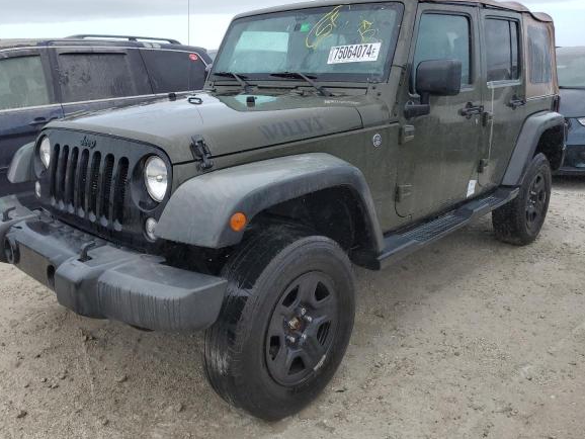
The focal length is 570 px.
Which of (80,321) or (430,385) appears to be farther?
(80,321)

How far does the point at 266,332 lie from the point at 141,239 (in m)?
0.66

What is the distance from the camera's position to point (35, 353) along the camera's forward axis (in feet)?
10.1

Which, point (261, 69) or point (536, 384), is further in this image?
point (261, 69)

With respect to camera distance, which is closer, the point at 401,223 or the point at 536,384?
the point at 536,384

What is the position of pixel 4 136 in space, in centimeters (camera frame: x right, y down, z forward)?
(-252, -73, 492)

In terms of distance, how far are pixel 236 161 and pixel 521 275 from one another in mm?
2791

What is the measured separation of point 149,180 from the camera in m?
2.35

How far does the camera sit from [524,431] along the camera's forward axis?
2486 millimetres

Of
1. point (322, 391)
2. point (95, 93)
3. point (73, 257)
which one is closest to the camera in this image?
point (73, 257)

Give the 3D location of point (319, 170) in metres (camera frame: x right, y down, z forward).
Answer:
(0.12, -0.21, 2.46)

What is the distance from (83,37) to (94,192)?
14.0 feet

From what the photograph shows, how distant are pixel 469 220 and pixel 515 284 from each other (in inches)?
26.6

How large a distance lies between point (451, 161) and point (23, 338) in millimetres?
2823

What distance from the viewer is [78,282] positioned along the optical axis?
7.00 ft

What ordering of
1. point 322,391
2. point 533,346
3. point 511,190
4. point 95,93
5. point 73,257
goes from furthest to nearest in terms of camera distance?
1. point 95,93
2. point 511,190
3. point 533,346
4. point 322,391
5. point 73,257

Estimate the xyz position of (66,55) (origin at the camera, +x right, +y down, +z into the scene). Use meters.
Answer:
(-2.19, -1.59, 5.45)

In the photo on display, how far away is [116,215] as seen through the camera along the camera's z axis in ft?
8.05

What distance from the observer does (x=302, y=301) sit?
253cm

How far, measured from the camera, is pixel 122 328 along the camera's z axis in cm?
335

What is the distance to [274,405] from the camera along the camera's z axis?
8.08 ft

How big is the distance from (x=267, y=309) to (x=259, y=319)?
5 centimetres

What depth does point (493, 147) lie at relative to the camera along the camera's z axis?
421 cm
